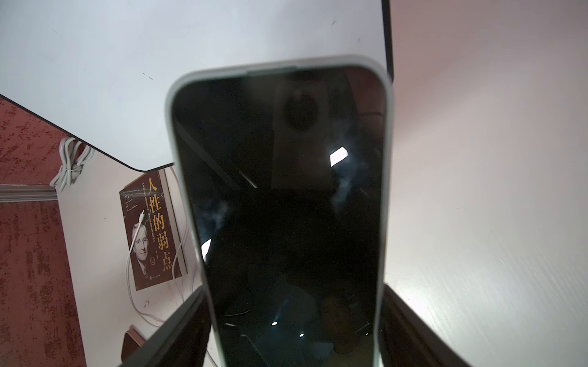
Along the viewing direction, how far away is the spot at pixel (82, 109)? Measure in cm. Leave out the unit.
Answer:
25.3
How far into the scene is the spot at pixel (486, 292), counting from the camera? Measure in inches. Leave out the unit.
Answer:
8.5
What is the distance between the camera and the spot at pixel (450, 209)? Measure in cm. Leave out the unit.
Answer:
23.1
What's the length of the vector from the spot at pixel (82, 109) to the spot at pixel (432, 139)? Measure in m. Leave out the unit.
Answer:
0.423
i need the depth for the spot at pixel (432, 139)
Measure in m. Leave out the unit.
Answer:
0.240
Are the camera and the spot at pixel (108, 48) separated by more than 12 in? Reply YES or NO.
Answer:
NO
